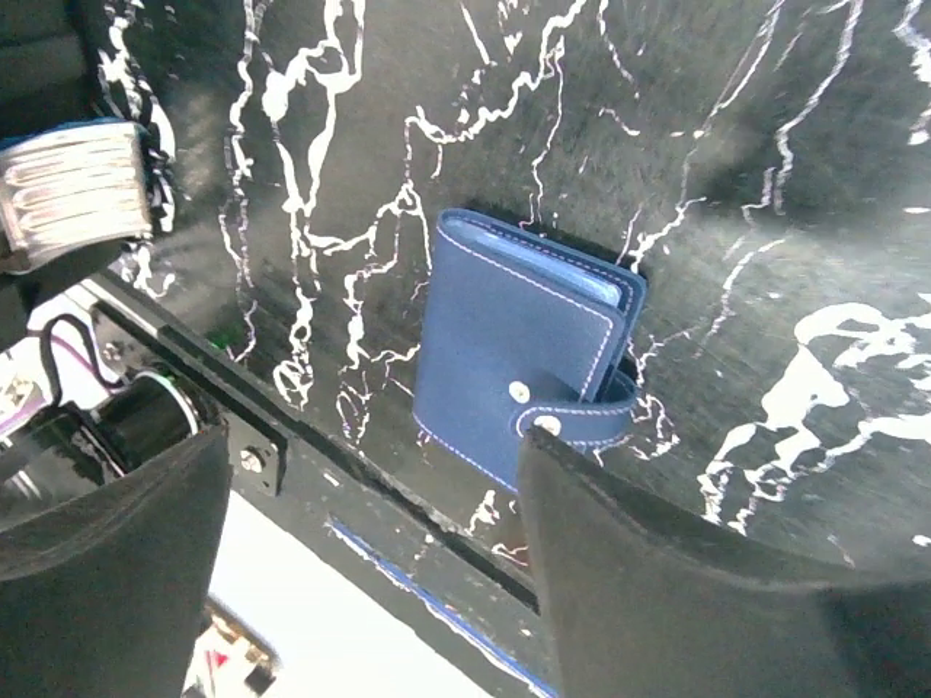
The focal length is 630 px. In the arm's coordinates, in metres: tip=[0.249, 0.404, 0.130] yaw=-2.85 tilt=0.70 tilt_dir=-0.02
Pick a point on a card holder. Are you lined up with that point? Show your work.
Card holder: pixel (525, 330)
Going straight down, the gripper lands at: (559, 263)
Offset right in the image ~ -0.005 m
Offset up in the image ~ -0.027 m
Image right, in the arm's axes = (cos(yaw), sin(yaw)) = (cos(-2.85), sin(-2.85)) = (-0.958, -0.287)
Image up, in the arm's axes = (-sin(yaw), cos(yaw)) = (0.287, -0.958)
Move = offset right * image right + offset up * image up = -0.005 * (-0.958, -0.287) + (-0.027) * (0.287, -0.958) = (-0.003, 0.027) m
Goal = tip + move = (0.249, 0.404) + (-0.003, 0.027) = (0.246, 0.431) m
Length of the move = sqrt((-0.003)**2 + 0.027**2) = 0.027 m
Lined up (within 0.02 m)? 0.027 >= 0.02, so no
